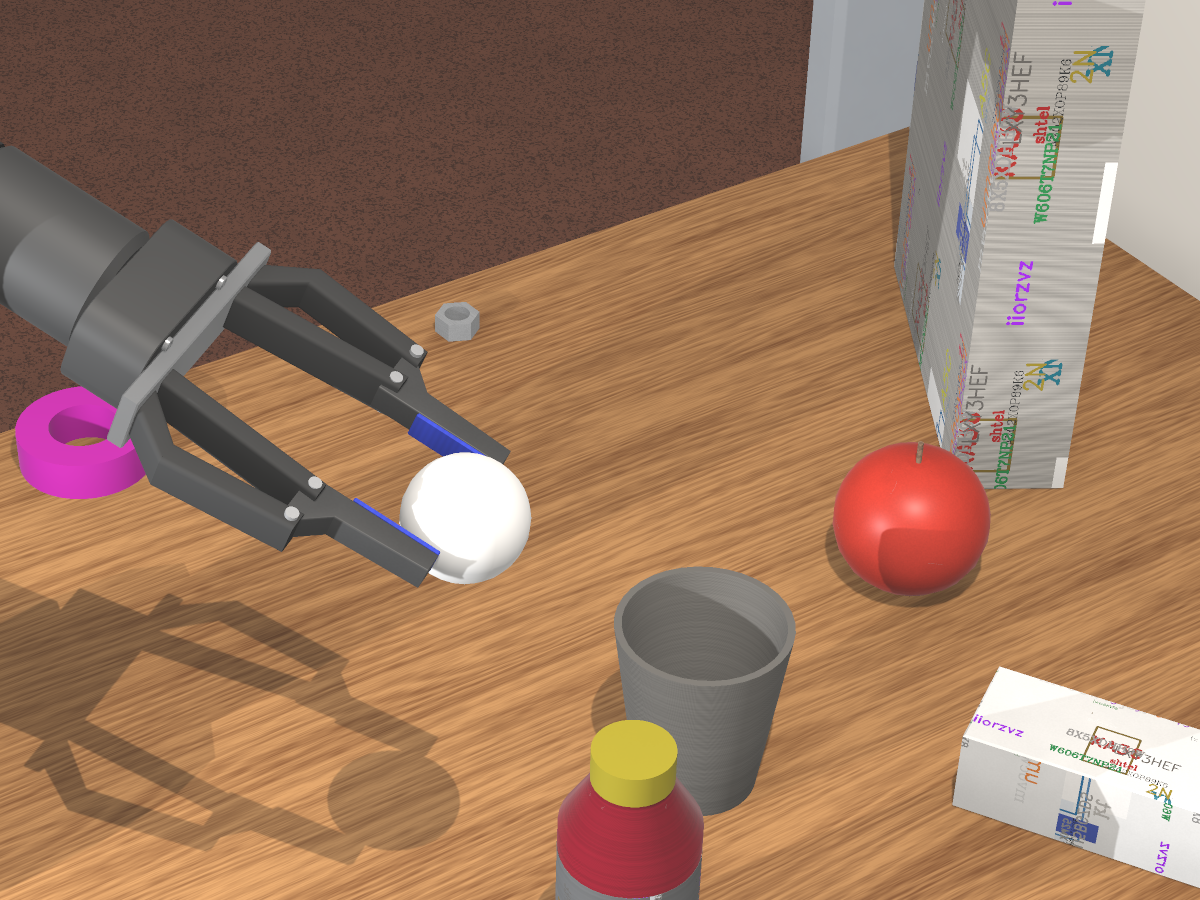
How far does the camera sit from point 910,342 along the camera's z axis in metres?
1.303

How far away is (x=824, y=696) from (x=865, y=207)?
0.392 m

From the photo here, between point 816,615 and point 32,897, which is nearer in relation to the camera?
point 32,897

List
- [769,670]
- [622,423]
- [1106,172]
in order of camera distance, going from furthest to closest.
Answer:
1. [622,423]
2. [1106,172]
3. [769,670]

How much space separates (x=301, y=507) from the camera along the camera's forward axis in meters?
0.821

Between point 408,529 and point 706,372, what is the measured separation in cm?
45.9

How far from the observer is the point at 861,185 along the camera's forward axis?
4.666ft

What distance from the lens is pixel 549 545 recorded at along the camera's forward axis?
1168mm

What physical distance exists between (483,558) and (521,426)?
1.339 ft

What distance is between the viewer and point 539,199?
2918mm

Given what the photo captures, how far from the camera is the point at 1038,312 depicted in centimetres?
114.9

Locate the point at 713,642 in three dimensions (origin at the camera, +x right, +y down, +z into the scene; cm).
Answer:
(4.6, 7.7, 104.8)

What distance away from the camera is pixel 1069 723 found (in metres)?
1.026

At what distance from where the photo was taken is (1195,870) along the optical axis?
1.006m

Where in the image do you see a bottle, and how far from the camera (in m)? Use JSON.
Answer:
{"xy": [630, 822], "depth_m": 0.897}

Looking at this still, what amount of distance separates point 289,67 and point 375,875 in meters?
2.246

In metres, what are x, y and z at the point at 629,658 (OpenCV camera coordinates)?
(0.011, 0.079, 0.991)

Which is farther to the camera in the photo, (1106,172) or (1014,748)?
(1106,172)
